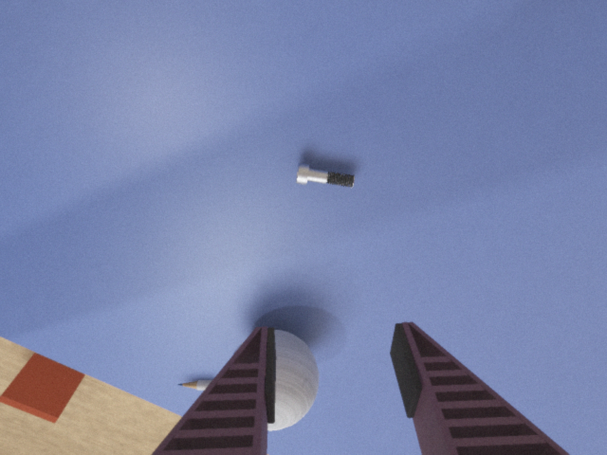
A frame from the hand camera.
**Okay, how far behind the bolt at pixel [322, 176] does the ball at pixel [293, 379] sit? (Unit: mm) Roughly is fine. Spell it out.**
Thirty-four millimetres

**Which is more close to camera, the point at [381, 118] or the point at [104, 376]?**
The point at [381, 118]

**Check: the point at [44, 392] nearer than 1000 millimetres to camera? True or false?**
False

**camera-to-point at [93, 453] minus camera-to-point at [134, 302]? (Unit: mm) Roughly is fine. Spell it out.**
Two thousand thirty-six millimetres

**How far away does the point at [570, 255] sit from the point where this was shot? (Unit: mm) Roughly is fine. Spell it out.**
Two hundred forty-five millimetres

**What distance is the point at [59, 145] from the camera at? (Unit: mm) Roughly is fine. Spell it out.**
Two hundred twenty-five millimetres

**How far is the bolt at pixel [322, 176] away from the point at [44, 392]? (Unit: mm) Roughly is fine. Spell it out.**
Two thousand seventy-eight millimetres

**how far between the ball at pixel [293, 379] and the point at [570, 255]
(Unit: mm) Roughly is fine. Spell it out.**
One hundred ninety-four millimetres

